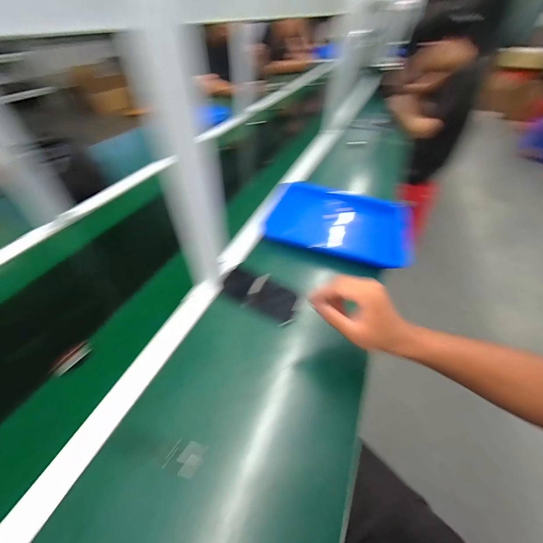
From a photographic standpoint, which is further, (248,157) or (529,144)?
(529,144)

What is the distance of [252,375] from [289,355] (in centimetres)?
8.1

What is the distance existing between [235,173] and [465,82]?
1055 mm

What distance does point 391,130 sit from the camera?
1.04 metres

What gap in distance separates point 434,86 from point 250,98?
0.79 meters

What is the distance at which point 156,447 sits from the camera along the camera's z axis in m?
0.36

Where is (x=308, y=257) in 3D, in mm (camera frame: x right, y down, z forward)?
(85, -32, 567)

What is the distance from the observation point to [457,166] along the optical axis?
1.81 metres

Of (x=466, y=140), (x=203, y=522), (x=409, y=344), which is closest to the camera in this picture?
(x=409, y=344)

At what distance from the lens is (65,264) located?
24.77 inches

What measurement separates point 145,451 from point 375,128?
1.33 meters

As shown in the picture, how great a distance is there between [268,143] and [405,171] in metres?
0.65

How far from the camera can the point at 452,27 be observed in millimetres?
1136

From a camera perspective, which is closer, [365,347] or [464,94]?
[365,347]

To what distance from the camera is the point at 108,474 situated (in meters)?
0.31

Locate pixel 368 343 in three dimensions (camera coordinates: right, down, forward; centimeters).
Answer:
(11.9, 8.8, 29.9)

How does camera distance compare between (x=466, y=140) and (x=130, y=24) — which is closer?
(x=130, y=24)

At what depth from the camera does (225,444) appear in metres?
0.42

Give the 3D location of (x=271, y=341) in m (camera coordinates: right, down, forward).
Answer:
(0.000, 0.141, 0.493)

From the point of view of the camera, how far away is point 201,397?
0.43 m

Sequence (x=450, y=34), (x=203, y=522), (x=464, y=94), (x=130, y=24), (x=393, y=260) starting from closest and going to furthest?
(x=203, y=522)
(x=393, y=260)
(x=130, y=24)
(x=464, y=94)
(x=450, y=34)

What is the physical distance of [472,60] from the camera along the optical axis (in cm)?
93.1

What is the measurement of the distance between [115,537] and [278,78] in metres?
2.11
